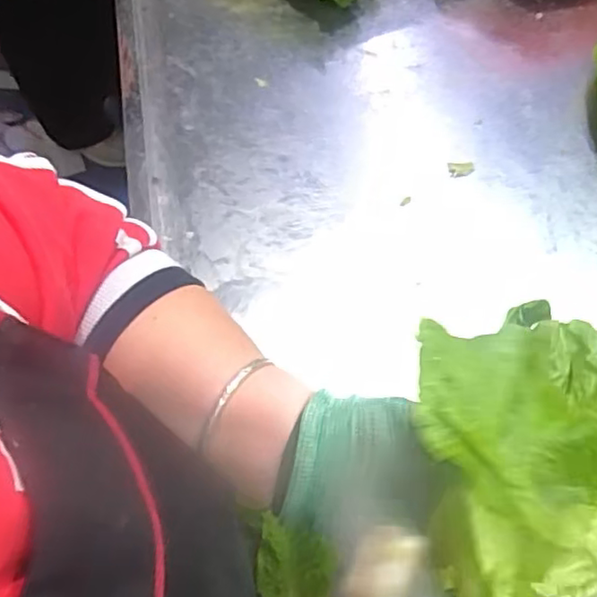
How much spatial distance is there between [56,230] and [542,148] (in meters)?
0.463

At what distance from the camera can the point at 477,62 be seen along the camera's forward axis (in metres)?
0.638

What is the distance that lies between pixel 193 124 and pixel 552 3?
442mm

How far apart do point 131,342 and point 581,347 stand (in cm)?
23.3

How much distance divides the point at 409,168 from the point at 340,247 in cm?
11.2

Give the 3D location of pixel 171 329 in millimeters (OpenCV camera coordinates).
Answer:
(-61, 14, 330)

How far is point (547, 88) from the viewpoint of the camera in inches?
24.09

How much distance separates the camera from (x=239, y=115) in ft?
2.027

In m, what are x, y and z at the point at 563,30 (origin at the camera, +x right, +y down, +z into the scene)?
(0.307, -0.309, 0.652)

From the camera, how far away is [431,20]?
66.9cm

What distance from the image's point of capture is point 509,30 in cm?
65.7

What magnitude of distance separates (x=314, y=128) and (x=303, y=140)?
0.062 feet

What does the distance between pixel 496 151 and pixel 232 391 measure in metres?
0.399

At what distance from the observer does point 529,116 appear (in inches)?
23.46

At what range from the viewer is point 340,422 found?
0.296 metres

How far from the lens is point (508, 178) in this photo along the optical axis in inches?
22.22

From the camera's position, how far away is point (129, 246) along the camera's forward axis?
0.356 metres

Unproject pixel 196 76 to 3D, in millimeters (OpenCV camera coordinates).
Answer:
(-97, -233, 646)
